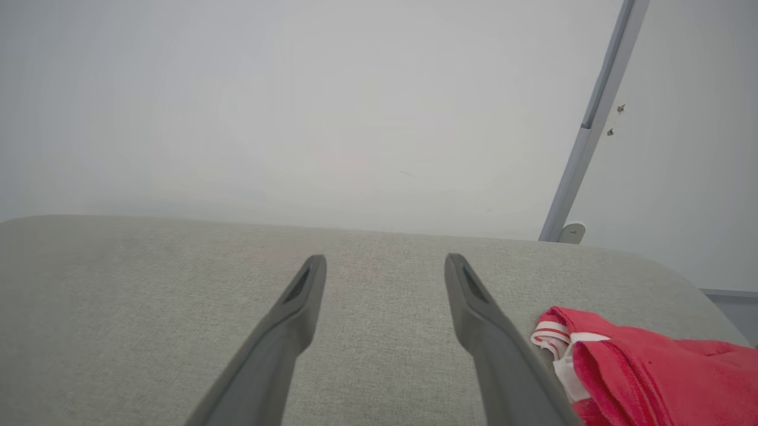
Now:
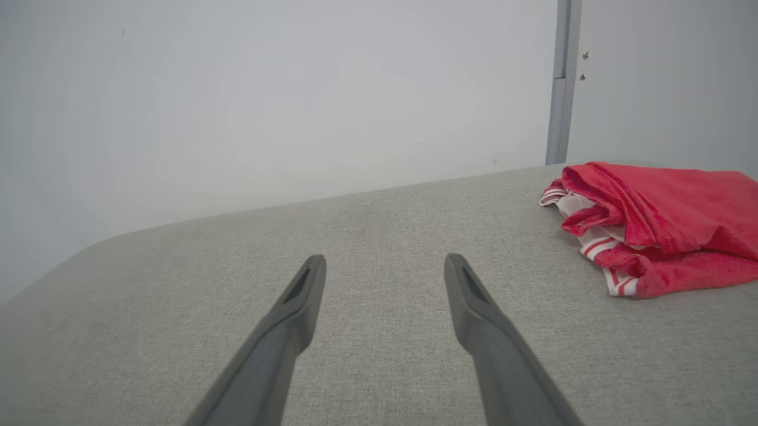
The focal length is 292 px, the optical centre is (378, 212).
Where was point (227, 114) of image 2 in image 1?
[167, 99]
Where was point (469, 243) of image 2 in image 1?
[428, 404]
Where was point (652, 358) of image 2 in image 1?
out of view
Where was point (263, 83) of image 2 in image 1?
[215, 70]
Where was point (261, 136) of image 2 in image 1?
[209, 134]
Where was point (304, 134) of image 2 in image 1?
[263, 141]
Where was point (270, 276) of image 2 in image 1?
[150, 394]
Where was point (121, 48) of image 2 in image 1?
out of view
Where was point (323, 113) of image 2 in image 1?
[289, 121]
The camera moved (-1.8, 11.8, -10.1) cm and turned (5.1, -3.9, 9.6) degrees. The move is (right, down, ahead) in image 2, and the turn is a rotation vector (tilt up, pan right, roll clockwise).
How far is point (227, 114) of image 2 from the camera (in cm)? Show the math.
In image 1: (167, 99)
Lens distortion: small
With the camera's turn undone = (167, 99) rotated by (-5.1, 3.9, -9.6) degrees = (188, 164)
Parallax in y = 164 - 114 = 50 px
Pixels from centre = 164 - 212 = -48 px
Depth = (focal length * move down - pixels from centre * move ahead) / parallax = (292 * 11.8 - (-48) * (-10.1)) / 50 = (3445.6 - 484.8) / 50 = 2960.8 / 50 = 59.2 cm
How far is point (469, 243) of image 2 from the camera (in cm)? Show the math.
In image 1: (428, 404)
Lens distortion: small
With the camera's turn undone = (428, 404) rotated by (-5.1, 3.9, -9.6) degrees = (489, 434)
Parallax in y = 434 - 243 = 191 px
Pixels from centre = 434 - 212 = 222 px
Depth = (focal length * move down - pixels from centre * move ahead) / parallax = (292 * 11.8 - 222 * (-10.1)) / 191 = (3445.6 - (-2242.2)) / 191 = 5687.8 / 191 = 29.8 cm
